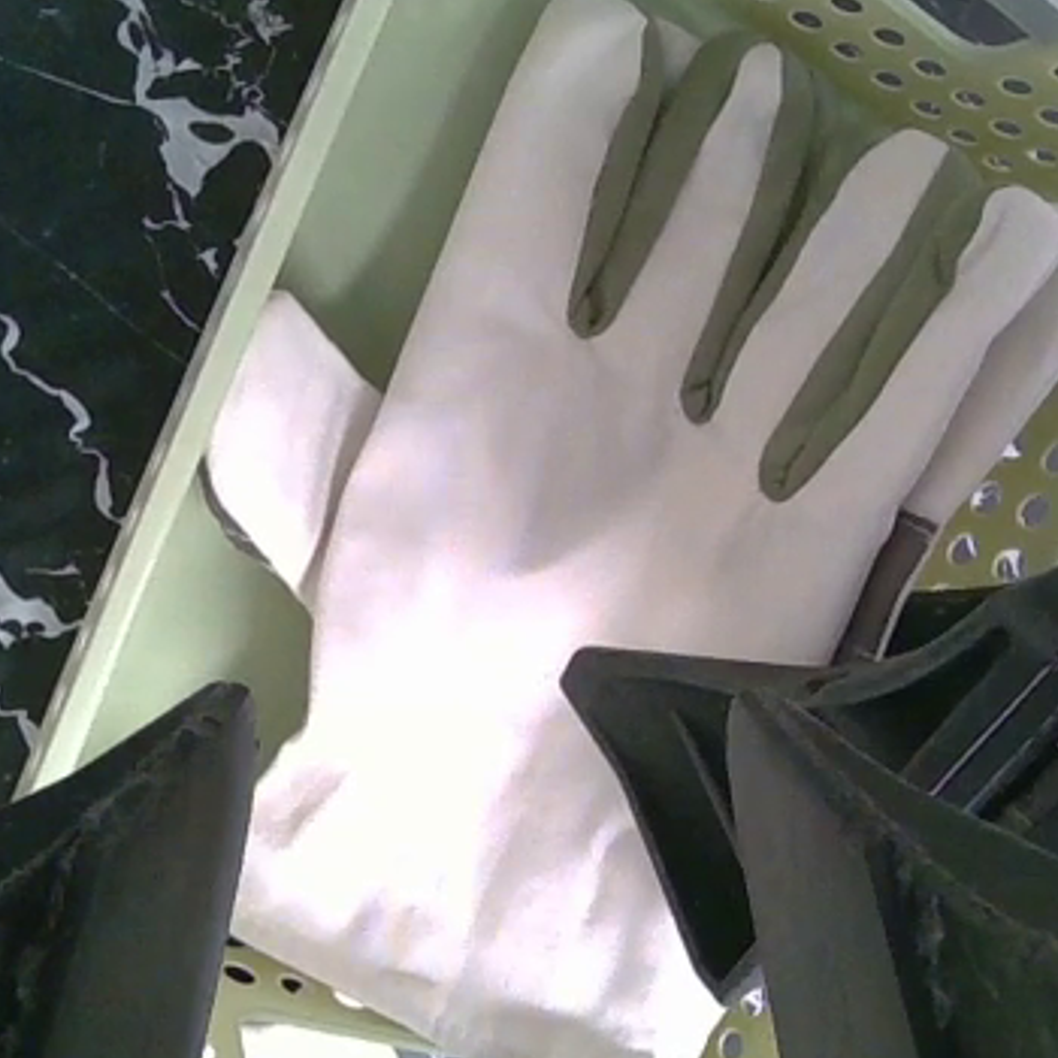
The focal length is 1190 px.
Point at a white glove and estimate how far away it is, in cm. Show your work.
Location: (575, 476)
Endpoints: (344, 990), (771, 48)
Span in the image = √((771 - 344)² + (990 - 48)²) = 1034 px
Physical span ≈ 25.4 cm
Distance from the camera = focal length · physical span / span in the image = 1190 · 25.4 / 1034 = 29.2 cm
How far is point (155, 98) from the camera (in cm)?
26.9
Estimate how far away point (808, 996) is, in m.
0.113
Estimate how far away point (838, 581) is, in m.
0.273
